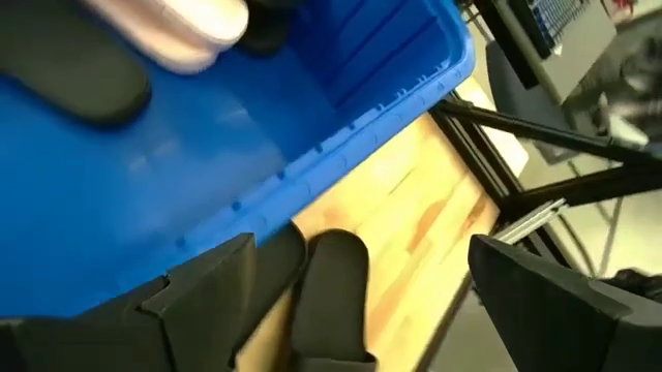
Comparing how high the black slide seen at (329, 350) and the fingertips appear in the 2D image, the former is lower.
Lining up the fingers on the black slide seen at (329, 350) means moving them 1.5 cm left and 18.7 cm down.
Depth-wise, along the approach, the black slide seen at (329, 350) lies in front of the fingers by 13.9 cm.
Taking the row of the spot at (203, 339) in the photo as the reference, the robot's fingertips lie above it.
